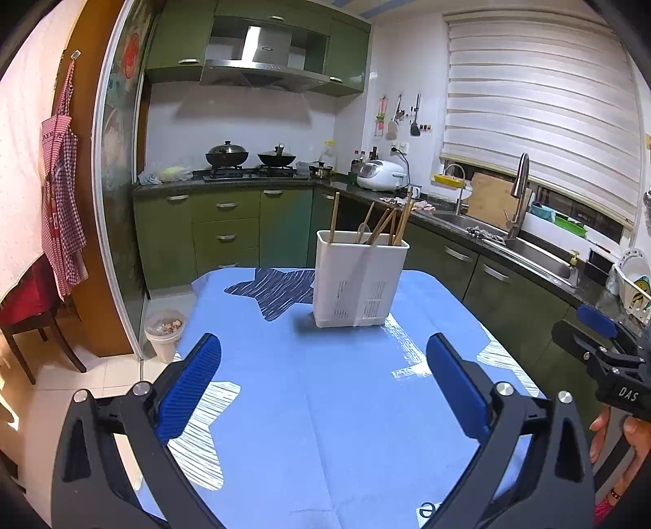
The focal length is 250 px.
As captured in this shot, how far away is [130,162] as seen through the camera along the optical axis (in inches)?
46.01

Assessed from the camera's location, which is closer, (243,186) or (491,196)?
(491,196)

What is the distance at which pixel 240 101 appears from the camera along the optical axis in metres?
1.684

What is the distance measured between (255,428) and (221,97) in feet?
7.256

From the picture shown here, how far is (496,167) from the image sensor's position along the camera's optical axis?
3.789 ft

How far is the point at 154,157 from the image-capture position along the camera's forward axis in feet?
4.997

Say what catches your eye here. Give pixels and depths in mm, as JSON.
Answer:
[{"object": "bin", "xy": [165, 334], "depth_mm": 1048}, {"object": "holder", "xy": [360, 281], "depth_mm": 396}, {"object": "blue cloth", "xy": [326, 407], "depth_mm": 282}]

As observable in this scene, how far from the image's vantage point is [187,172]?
152.4 centimetres

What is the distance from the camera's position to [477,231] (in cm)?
84.4

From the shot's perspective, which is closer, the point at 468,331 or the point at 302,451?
the point at 302,451

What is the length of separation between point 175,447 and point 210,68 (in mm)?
1884

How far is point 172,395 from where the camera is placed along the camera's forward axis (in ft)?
0.218

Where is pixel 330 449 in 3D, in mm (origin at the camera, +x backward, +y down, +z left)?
(-227, 204, -8)

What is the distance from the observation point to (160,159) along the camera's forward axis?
155.4 cm

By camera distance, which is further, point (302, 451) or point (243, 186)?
point (243, 186)

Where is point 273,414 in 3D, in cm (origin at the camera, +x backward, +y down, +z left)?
(-26.3, 17.9, 6.0)

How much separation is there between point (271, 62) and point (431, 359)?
208.6cm

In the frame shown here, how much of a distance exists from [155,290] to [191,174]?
34.46 inches
